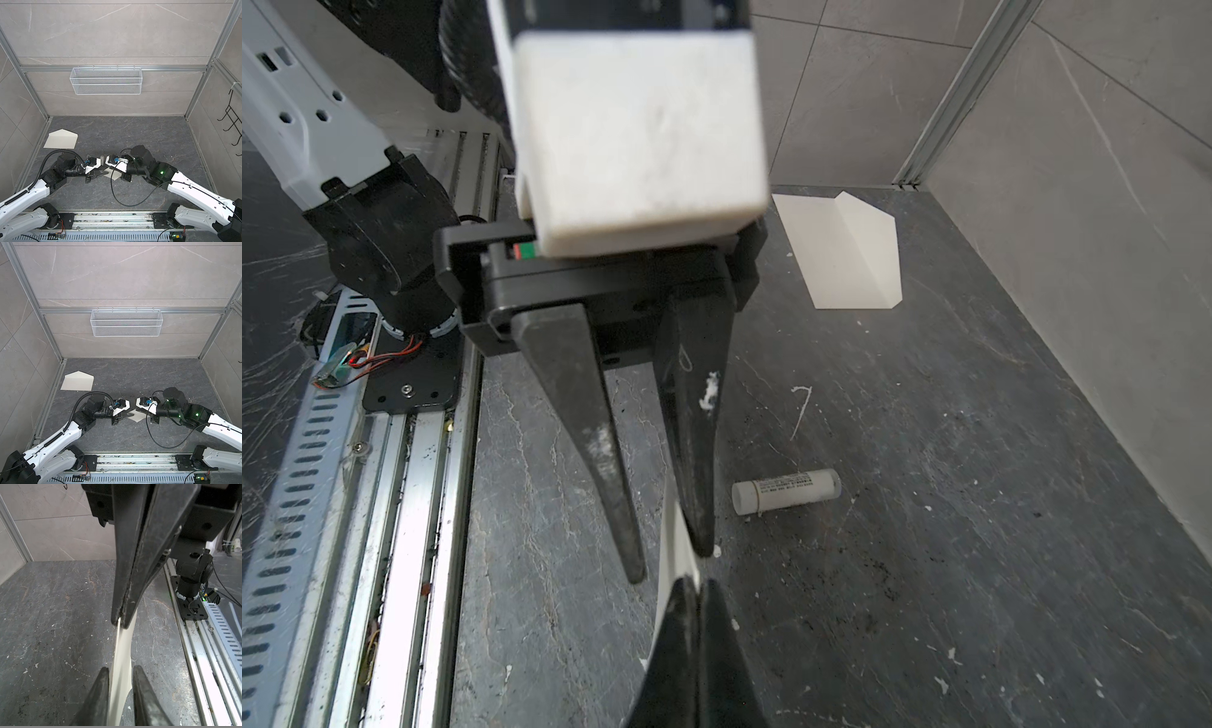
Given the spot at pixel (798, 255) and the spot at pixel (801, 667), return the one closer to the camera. spot at pixel (801, 667)
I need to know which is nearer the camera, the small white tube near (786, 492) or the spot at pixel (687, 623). spot at pixel (687, 623)
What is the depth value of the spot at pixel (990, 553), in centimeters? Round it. 40
